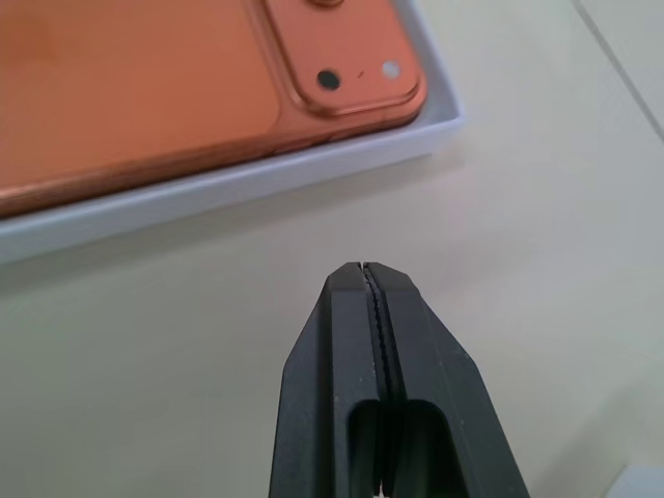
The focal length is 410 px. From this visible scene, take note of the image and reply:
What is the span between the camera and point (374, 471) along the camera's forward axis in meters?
0.062

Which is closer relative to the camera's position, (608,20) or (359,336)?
(359,336)

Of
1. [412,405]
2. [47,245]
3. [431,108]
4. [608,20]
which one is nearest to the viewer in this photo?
[412,405]

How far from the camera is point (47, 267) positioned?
0.108 m

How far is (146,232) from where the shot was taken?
0.115 metres

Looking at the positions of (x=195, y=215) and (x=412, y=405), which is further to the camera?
(x=195, y=215)

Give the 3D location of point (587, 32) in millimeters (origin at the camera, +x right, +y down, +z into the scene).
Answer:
(129, -106, 199)

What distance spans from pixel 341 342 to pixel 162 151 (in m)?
0.082

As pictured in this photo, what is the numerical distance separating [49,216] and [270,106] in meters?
0.070

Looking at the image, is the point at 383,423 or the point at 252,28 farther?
the point at 252,28

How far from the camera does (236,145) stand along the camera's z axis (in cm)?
12.3

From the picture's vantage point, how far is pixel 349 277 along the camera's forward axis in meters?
0.083

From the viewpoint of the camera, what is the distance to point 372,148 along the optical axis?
13.6cm

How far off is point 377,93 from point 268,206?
0.184 ft

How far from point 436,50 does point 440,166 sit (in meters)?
0.045

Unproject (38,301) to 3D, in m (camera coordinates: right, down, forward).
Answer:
(-0.075, 0.014, 0.106)

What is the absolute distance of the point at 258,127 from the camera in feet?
0.416

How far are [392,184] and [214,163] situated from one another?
0.059 meters

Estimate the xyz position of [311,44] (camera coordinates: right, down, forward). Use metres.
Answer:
(-0.005, -0.070, 0.139)

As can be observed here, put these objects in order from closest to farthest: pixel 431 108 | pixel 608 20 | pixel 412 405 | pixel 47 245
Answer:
pixel 412 405 → pixel 47 245 → pixel 431 108 → pixel 608 20

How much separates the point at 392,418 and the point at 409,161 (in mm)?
103

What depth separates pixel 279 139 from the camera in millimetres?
128

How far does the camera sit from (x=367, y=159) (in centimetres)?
13.7
